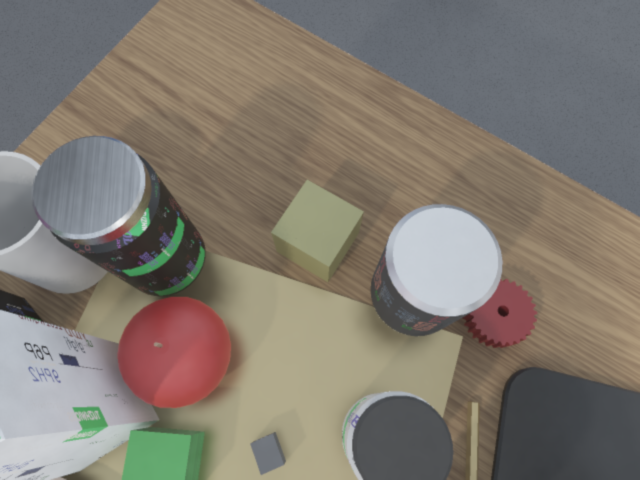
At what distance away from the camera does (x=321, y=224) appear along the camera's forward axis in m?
0.38

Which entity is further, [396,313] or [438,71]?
[438,71]

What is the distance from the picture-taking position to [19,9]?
142.7cm

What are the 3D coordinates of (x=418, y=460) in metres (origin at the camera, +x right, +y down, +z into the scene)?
(0.056, 0.125, 0.281)

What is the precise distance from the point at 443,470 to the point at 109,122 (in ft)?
1.34

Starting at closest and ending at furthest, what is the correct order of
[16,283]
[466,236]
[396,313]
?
[466,236] → [396,313] → [16,283]

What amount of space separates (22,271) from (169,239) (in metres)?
0.11

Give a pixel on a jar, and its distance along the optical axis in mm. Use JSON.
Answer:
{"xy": [118, 215], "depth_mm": 275}

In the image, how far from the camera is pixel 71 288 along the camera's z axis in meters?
0.41

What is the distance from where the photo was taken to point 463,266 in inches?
12.22

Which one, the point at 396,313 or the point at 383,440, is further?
the point at 396,313

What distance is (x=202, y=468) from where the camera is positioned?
376 mm

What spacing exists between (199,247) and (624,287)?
357 mm

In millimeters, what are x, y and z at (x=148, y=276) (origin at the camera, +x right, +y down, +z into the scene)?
(-121, 26, 351)

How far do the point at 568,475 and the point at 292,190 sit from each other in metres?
0.31

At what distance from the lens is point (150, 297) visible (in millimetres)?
416

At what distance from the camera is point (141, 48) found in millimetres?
495

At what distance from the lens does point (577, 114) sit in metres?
1.32
